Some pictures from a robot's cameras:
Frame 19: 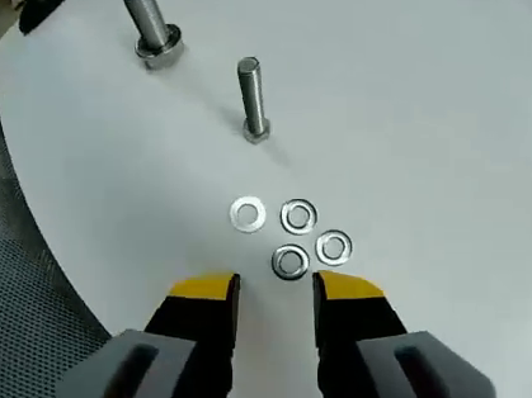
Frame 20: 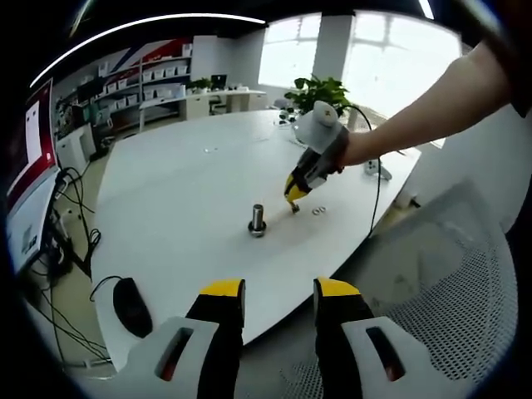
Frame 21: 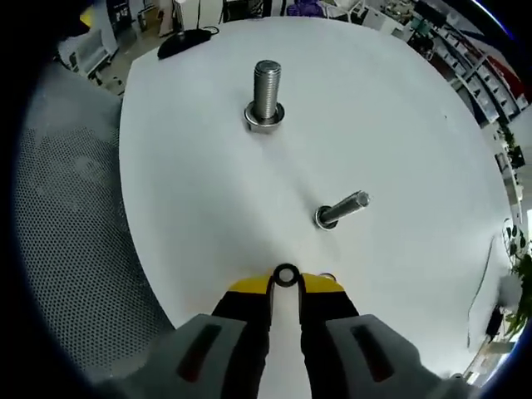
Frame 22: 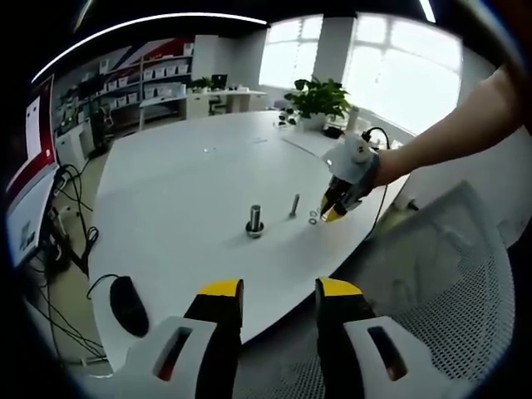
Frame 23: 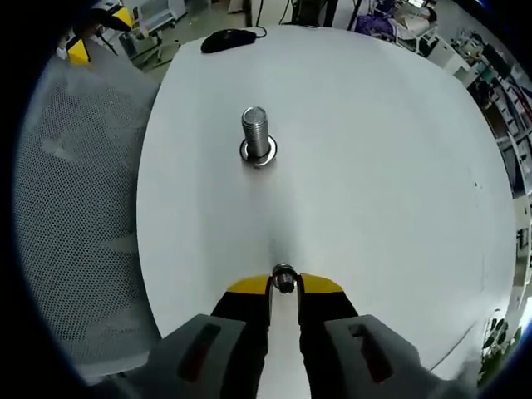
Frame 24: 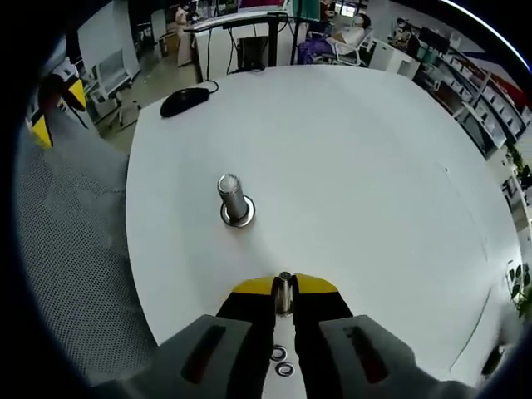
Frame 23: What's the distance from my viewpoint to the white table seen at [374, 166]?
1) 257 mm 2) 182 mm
2
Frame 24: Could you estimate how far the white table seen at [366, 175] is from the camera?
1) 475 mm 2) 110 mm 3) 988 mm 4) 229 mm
4
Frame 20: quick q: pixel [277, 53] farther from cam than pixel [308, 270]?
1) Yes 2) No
1
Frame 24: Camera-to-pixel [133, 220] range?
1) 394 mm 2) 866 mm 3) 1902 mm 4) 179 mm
4
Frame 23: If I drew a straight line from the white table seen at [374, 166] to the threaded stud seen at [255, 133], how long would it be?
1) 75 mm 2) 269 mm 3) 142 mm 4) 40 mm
3
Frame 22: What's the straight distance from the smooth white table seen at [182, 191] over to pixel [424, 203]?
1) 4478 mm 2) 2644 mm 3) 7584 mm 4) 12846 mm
2
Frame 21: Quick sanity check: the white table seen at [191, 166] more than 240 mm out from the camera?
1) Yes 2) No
2
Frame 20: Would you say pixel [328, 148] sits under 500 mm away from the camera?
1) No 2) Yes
2
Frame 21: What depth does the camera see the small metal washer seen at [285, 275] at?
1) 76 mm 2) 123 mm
2
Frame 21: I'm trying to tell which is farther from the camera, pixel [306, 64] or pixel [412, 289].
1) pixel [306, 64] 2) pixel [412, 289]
1
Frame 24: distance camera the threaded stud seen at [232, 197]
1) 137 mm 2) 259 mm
1
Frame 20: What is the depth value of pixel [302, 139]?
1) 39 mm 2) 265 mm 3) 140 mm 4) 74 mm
2
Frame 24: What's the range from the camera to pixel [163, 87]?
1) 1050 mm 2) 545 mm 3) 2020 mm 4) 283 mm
3
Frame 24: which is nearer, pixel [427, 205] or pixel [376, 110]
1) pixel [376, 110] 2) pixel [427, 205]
2
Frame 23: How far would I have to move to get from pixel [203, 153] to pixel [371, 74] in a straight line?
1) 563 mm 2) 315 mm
2
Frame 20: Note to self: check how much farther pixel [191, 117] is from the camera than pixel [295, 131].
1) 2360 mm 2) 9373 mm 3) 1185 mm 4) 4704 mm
1
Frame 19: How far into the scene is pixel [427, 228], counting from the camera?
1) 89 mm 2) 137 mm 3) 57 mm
2
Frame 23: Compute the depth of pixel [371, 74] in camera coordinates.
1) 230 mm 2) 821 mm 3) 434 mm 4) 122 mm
1
